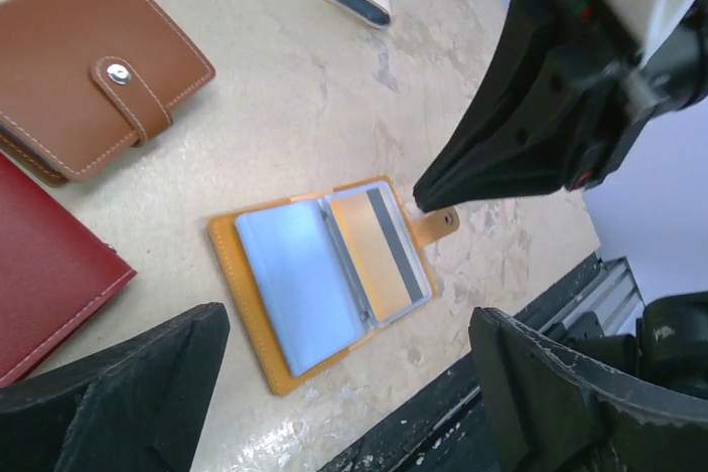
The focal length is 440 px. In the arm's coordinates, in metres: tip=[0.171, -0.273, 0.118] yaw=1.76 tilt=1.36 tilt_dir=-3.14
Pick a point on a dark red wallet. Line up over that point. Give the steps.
Dark red wallet: pixel (29, 274)
Going straight down, the gripper lands at: (219, 361)
Offset right in the image ≈ -0.088 m
Offset up in the image ≈ 0.018 m
Image right, in the arm's axes = (cos(yaw), sin(yaw)) = (cos(1.76), sin(1.76)) = (-0.188, 0.982)
Image up, in the arm's axes = (-sin(yaw), cos(yaw)) = (-0.982, -0.188)
Move = offset right × image right + offset up × image up = -0.088 × (-0.188, 0.982) + 0.018 × (-0.982, -0.188) = (-0.001, -0.090) m
Target = tip + move = (0.171, -0.273) + (-0.001, -0.090) = (0.170, -0.363) m
Length of the move = √((-0.001)² + (-0.090)²) = 0.090 m
Already lined up (within 0.02 m)? 0.090 ≥ 0.02, so no
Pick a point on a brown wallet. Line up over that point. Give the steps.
Brown wallet: pixel (68, 74)
Going straight down, the gripper lands at: (219, 361)
Offset right in the image ≈ -0.100 m
Offset up in the image ≈ 0.109 m
Image right, in the arm's axes = (cos(yaw), sin(yaw)) = (cos(1.76), sin(1.76)) = (-0.188, 0.982)
Image up, in the arm's axes = (-sin(yaw), cos(yaw)) = (-0.982, -0.188)
Move = offset right × image right + offset up × image up = -0.100 × (-0.188, 0.982) + 0.109 × (-0.982, -0.188) = (-0.088, -0.119) m
Target = tip + move = (0.171, -0.273) + (-0.088, -0.119) = (0.083, -0.392) m
Length of the move = √((-0.088)² + (-0.119)²) = 0.148 m
Already lined up (within 0.02 m)? 0.148 ≥ 0.02, so no
